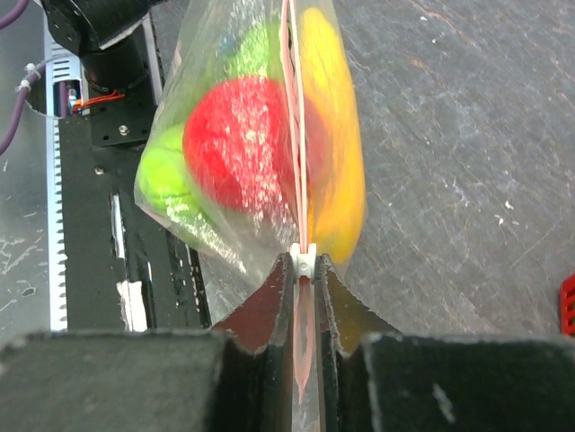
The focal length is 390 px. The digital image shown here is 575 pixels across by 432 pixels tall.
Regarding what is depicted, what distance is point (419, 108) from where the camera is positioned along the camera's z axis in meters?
0.49

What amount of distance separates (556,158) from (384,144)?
8.77 inches

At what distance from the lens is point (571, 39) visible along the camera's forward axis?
0.57 metres

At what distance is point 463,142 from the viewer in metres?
0.47

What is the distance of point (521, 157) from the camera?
1.522ft

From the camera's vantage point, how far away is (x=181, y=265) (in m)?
0.38

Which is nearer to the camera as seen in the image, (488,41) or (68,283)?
(68,283)

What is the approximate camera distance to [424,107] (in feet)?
1.60

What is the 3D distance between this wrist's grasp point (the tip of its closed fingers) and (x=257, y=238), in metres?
0.04

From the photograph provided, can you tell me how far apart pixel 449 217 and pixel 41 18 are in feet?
1.84

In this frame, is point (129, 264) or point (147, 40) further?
point (147, 40)

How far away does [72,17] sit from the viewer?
0.35m

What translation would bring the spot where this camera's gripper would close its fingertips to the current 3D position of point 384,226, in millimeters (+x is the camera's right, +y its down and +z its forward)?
(97, -6, 263)

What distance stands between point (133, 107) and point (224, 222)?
12.18 inches

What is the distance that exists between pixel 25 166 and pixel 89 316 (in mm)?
181

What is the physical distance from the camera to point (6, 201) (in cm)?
39.9

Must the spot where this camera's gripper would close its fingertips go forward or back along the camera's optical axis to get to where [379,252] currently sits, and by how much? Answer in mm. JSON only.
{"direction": "forward", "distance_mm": 250}

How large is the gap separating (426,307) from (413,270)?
3.9 cm

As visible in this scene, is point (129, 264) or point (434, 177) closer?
point (129, 264)

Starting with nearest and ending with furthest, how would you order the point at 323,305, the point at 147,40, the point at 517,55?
the point at 323,305
the point at 147,40
the point at 517,55

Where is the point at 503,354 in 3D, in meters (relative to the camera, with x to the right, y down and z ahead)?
(0.018, 0.012, 0.031)

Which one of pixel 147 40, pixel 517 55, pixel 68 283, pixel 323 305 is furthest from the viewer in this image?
pixel 517 55

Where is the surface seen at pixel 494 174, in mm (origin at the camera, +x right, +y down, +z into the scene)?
(249, -50, 450)

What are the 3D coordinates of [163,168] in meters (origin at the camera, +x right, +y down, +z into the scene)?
(-0.073, -0.028, 0.234)

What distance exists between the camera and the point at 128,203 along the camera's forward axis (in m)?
0.41

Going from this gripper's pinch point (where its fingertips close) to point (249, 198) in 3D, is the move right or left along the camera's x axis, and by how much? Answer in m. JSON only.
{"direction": "left", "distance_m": 0.025}

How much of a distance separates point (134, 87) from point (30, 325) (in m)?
0.27
